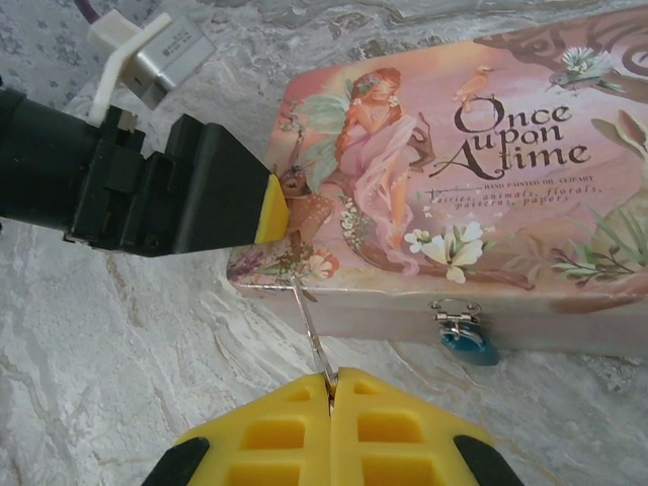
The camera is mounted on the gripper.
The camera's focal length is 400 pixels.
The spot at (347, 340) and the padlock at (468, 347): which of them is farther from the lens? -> the spot at (347, 340)
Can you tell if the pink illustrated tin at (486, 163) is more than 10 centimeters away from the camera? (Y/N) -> Y
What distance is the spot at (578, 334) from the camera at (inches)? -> 7.4 inches
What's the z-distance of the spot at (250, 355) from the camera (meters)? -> 0.286 meters
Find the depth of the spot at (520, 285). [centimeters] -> 16.4 centimeters
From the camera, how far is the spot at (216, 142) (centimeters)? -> 17.1 centimeters
